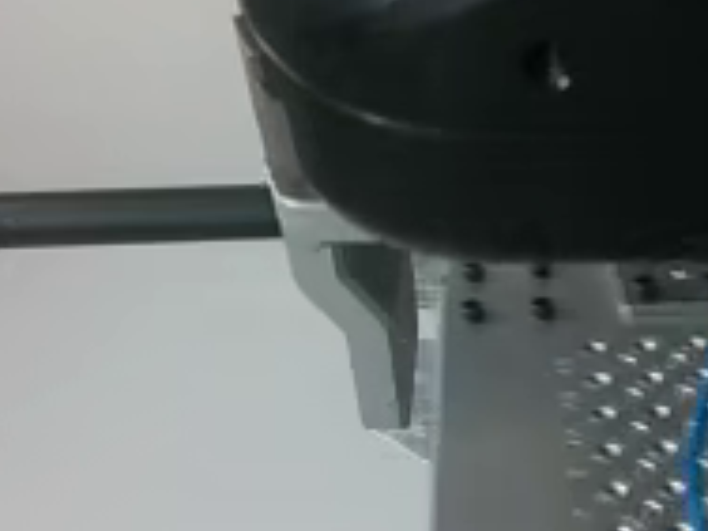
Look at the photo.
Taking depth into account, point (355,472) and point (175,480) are seven centimetres apart.
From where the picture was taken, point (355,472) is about forty-five centimetres away.
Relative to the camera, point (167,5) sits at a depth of one hundred seventy-five centimetres.
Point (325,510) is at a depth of forty-three centimetres.
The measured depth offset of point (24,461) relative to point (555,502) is nine centimetres.
